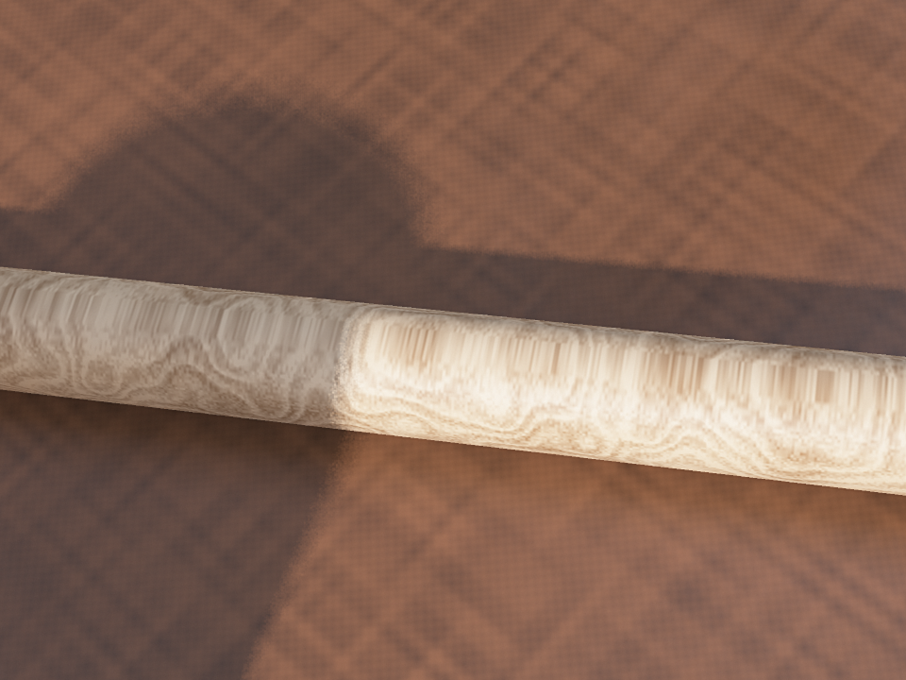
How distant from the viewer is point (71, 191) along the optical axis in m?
0.348

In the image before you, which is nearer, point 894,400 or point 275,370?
point 894,400

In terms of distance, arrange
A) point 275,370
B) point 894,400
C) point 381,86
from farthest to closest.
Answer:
point 381,86, point 275,370, point 894,400

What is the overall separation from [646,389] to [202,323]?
0.281 feet

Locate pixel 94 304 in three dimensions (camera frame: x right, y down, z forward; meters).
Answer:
(-0.070, -0.007, 0.301)

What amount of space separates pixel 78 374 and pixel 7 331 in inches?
0.65

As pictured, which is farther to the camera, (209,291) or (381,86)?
(381,86)

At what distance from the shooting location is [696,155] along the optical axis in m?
0.331

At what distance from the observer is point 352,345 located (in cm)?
28.9

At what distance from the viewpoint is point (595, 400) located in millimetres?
279

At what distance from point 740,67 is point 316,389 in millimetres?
124

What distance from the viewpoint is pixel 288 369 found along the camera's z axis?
290 millimetres

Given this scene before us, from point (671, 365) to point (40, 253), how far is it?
0.482ft

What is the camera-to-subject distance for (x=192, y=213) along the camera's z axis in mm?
341

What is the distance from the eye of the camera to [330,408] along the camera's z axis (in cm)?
29.2

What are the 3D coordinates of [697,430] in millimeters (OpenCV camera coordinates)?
(44, 16, 276)

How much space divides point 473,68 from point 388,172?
33mm

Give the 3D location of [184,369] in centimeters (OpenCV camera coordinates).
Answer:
(-5.1, 0.6, 29.5)

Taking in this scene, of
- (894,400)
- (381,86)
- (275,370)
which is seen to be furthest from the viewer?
(381,86)

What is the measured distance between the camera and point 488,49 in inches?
13.90

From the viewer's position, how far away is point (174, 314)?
0.975 ft

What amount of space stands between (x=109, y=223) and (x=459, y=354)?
0.330 feet

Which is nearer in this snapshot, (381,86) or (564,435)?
(564,435)
